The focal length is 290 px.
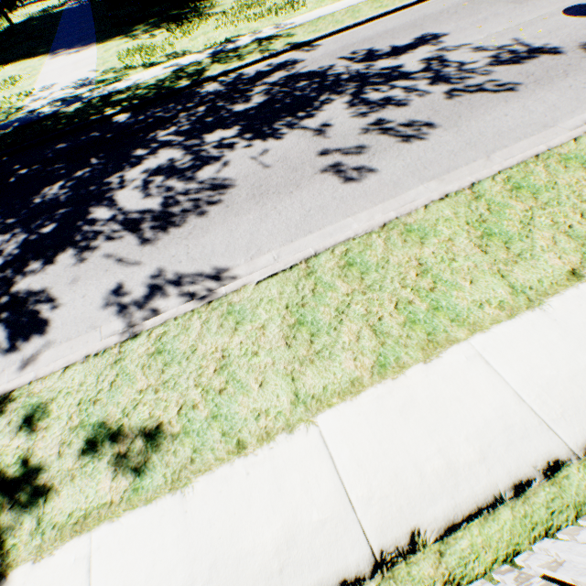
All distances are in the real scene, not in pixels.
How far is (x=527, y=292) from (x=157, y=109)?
10.5 metres

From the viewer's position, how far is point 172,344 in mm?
3662

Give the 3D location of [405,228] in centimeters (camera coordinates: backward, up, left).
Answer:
(-409, 90, -157)

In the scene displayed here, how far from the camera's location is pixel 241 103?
314 inches

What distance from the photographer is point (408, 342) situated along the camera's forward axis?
3.12 metres

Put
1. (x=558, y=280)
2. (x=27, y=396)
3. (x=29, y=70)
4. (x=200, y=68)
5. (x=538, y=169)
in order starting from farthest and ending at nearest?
(x=29, y=70), (x=200, y=68), (x=538, y=169), (x=27, y=396), (x=558, y=280)

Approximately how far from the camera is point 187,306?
13.1 ft

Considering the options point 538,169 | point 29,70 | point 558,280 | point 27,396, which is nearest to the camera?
point 558,280

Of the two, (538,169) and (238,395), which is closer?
(238,395)

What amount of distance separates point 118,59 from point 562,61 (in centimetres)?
1671

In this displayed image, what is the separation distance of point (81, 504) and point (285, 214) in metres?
4.38

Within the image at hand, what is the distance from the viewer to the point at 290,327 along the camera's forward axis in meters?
3.50

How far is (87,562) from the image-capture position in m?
2.52

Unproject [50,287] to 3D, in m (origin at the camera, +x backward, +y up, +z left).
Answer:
(-4.92, 0.10, 4.07)

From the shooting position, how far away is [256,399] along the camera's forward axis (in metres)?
3.06

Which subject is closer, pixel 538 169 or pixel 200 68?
pixel 538 169

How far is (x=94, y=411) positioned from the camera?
10.9 feet

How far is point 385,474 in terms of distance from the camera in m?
2.49

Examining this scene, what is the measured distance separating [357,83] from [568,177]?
212 inches

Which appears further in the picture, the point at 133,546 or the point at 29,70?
the point at 29,70

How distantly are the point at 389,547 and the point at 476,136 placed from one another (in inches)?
241

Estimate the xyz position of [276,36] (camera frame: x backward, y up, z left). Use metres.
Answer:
(-10.85, 9.51, 0.63)

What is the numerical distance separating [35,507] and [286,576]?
99.3 inches
